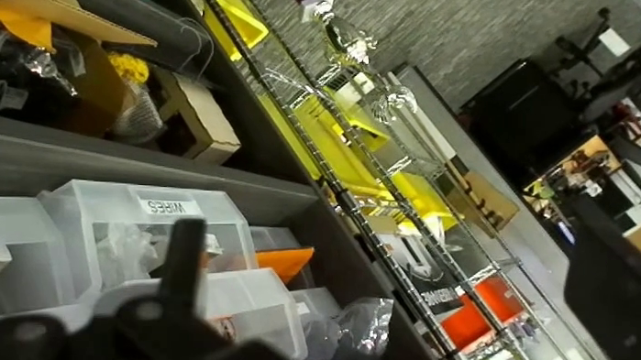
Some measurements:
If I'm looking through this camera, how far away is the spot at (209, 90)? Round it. It's roughly 50 inches from the lens.
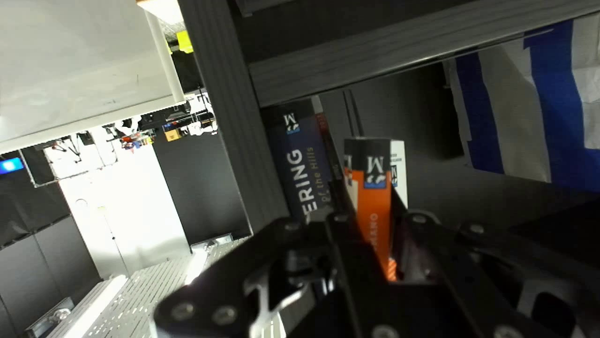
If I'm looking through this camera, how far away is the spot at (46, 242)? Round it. It's roughly 242 inches from the lens.
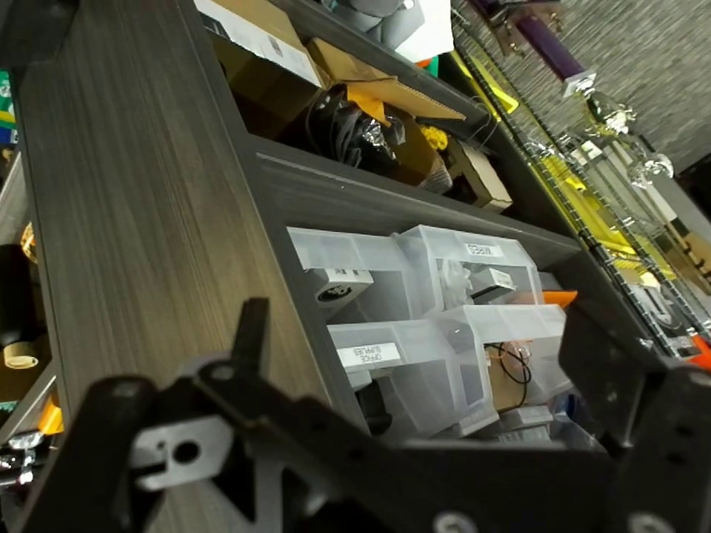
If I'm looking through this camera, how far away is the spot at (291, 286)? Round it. It's roughly 16 inches from the lens.
